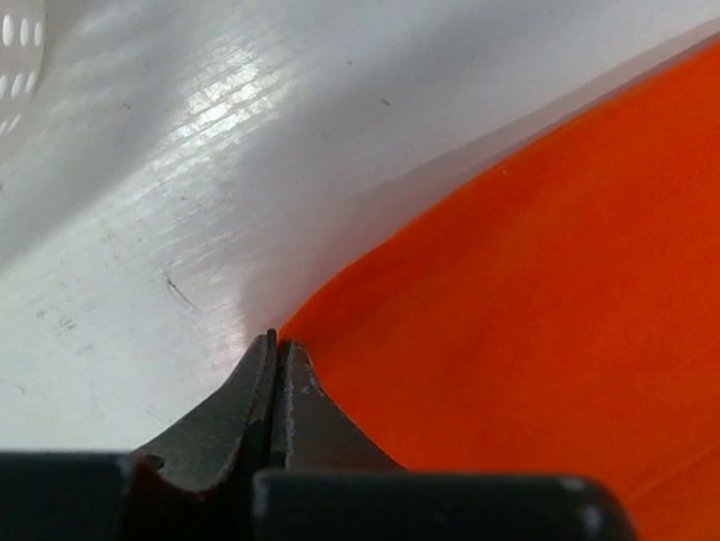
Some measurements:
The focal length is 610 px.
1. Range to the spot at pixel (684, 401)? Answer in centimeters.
19.8 cm
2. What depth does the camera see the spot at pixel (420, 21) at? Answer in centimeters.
16.1 cm
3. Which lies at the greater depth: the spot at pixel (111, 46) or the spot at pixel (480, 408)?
The spot at pixel (480, 408)
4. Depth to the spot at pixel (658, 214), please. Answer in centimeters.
17.5 cm
